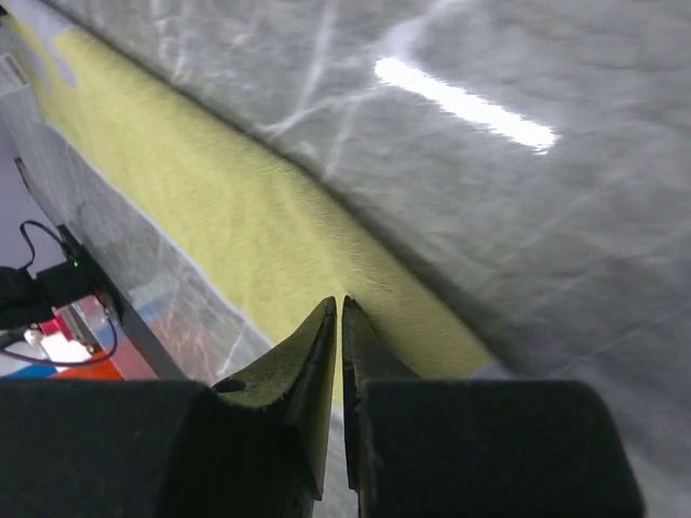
Question: Where along the depth axis is the spot at pixel <566, 376>, counting from the camera?
Answer: It's roughly 12.0 cm from the lens.

Question: Estimate the camera's range to the spot at pixel <249, 284>.
Answer: Close to 23.1 cm.

Question: How far is the spot at pixel <259, 372> to the spot at pixel <315, 173>?
Answer: Somewhere around 9.3 cm.

Question: Range to the spot at pixel <259, 372>?
Answer: The depth is 8.6 cm.

Question: Could you work out the distance between the spot at pixel <385, 43> and the spot at pixel <566, 376>?
Answer: approx 10.6 cm

Question: For this image, is the camera closer to the spot at pixel <315, 173> or not, when compared with the spot at pixel <465, 226>? Yes or no?
Answer: no

Question: How much distance separates the camera from the spot at pixel <385, 43>?
Answer: Estimated at 11.5 cm.

Question: Let me know the depth of the spot at pixel <253, 171>.
Answer: Maybe 17.7 cm.

